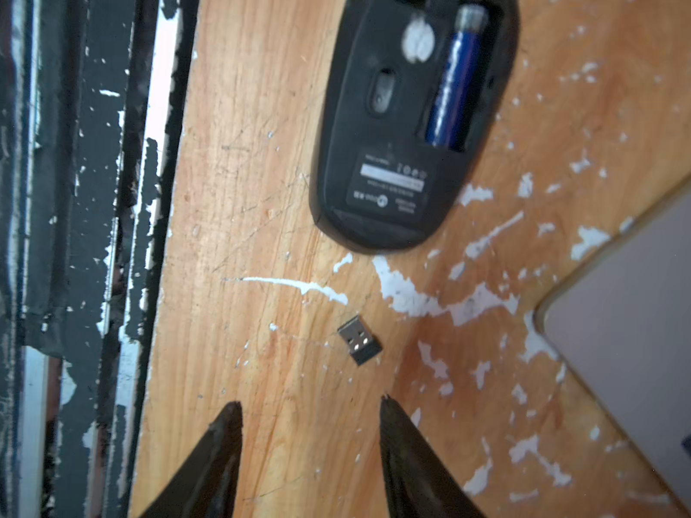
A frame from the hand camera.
Prompt: What's the distance to point x=297, y=32 from the camera position? Tell me briefly.
Response: 12 cm, roughly.

Prompt: What's the distance to point x=346, y=285 from the camera position? Tell me briefly.
Response: 14 cm, roughly.

Prompt: What's the distance to point x=93, y=444 from the camera position? Tell me briefly.
Response: 15 cm, roughly.

Prompt: What's the distance to point x=298, y=61 from the camera position? Tell me briefly.
Response: 12 cm, roughly.

Prompt: What's the distance to point x=389, y=363 from the camera position? Tell me briefly.
Response: 15 cm, roughly.

